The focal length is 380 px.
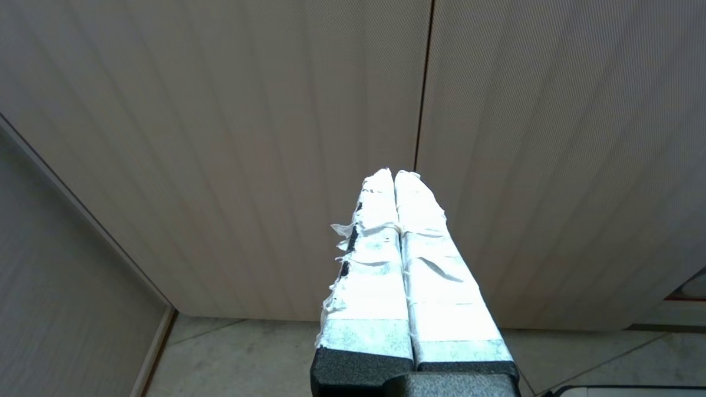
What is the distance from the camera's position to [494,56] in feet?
1.014

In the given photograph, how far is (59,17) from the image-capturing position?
31.2cm

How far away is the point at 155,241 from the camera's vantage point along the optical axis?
1.816ft

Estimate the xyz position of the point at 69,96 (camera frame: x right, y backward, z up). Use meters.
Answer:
(-0.266, -0.369, 0.096)

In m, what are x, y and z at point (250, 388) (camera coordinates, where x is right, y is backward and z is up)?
(-0.189, -0.703, -0.350)

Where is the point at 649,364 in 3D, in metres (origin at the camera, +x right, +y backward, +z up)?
(0.556, -0.697, -0.311)

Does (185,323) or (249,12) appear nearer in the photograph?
(249,12)

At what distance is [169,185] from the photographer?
456 millimetres

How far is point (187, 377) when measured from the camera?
72.2 cm

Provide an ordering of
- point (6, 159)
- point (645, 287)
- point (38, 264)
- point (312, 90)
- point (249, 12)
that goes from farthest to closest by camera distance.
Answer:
point (645, 287), point (38, 264), point (6, 159), point (312, 90), point (249, 12)

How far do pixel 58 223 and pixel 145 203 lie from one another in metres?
0.143

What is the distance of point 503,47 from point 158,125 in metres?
0.325

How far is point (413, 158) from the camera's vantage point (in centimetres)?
39.7

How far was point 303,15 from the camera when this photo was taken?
294mm

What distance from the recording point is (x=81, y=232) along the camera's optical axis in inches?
22.12

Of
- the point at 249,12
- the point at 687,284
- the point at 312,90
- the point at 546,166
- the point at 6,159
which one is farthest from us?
the point at 687,284

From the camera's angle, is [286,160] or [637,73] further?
[286,160]

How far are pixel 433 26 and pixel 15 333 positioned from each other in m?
0.584

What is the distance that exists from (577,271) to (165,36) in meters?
0.578

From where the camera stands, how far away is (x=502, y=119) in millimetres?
354

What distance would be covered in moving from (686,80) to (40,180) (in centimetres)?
69.6

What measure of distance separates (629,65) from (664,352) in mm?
681

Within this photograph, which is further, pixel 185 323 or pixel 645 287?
pixel 185 323
